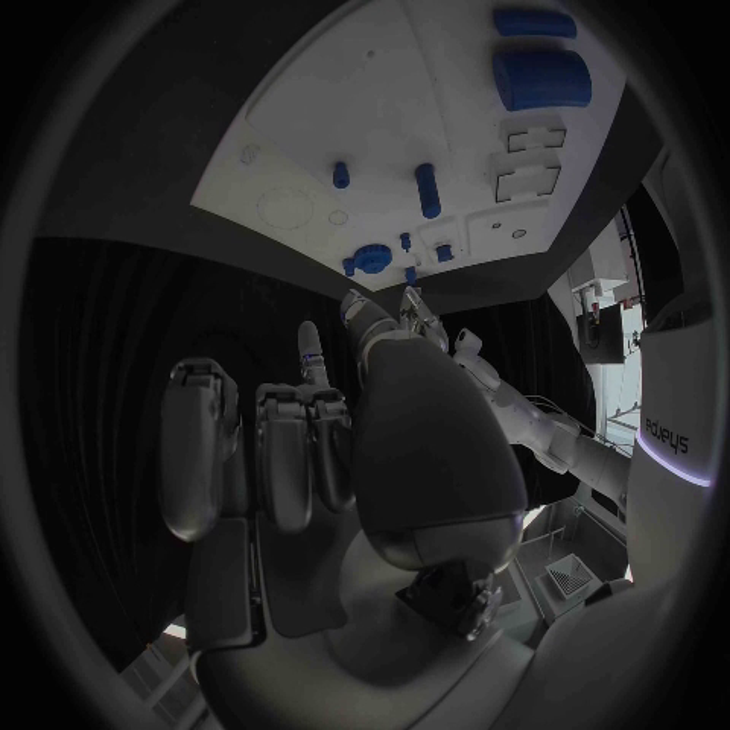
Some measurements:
**Question:** From where this photo was taken, how far away is point (537, 276)?
**Answer:** 15.1 inches

**Question:** Please compare point (528, 266) and point (534, 379) and say which is nearer to the camera.
**Answer:** point (528, 266)

**Question:** Any idea how far point (534, 379) is from point (376, 196)?
**Answer:** 59.6 inches

**Question:** Estimate the camera's range to point (376, 196).
**Answer:** 6.8 inches

**Question:** Is point (498, 193) in excess of 14 inches from the lens?
**Answer:** no

**Question:** how far away is point (513, 323) from the camera in this shot
**Answer:** 45.1 inches

